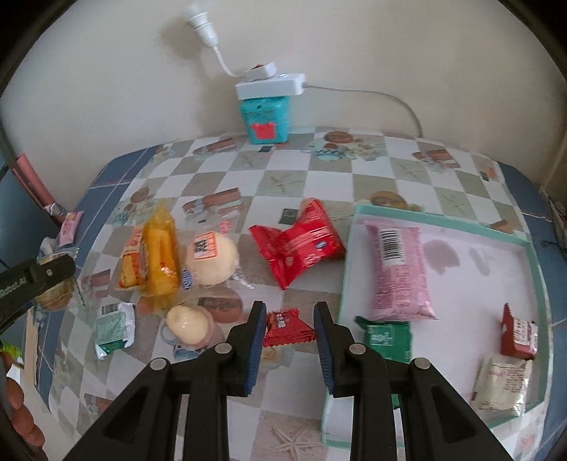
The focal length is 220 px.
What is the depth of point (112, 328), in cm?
18.1
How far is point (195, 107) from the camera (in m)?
0.377
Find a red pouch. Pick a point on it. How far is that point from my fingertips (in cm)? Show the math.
Where the fingertips would meet: pixel (288, 310), depth ≈ 12.9 cm
Red pouch: pixel (292, 250), depth ≈ 19.7 cm
Ahead = object depth − fingertip depth = 19.7 − 12.9 = 6.8 cm
Right of the fingertips ≈ 0.4 cm
Down from the fingertips ≈ -3.6 cm
Total distance = √(ahead² + right² + down²) = √(6.8² + 0.4² + (-3.6)²) = 7.7 cm
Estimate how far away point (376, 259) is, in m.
0.195
